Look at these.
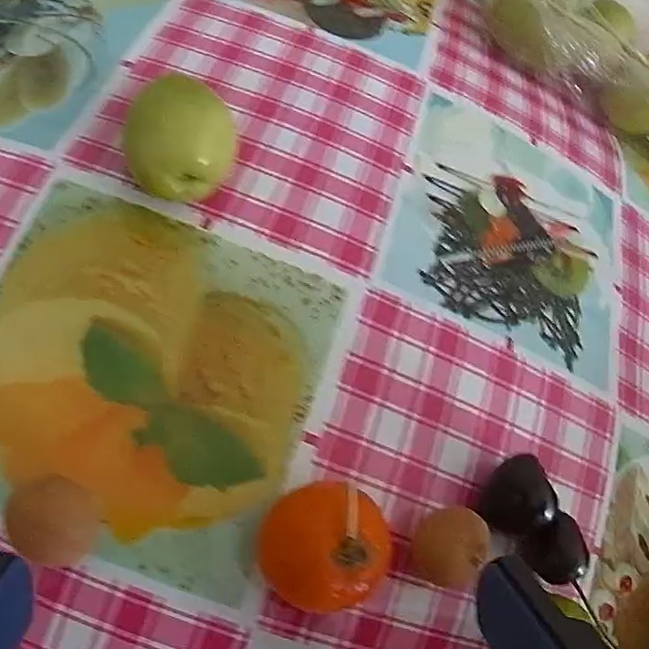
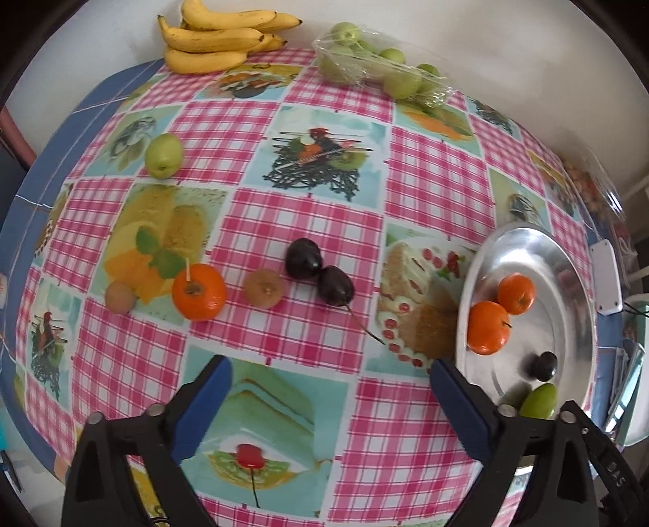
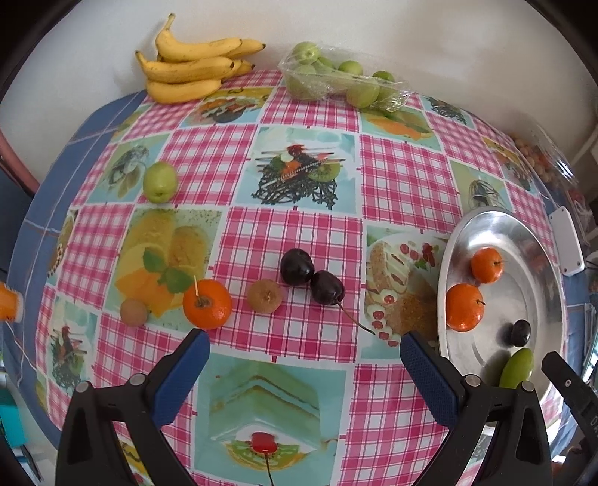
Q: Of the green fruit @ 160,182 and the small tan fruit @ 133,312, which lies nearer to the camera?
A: the small tan fruit
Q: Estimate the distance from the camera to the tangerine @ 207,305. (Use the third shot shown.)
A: 14.5 cm
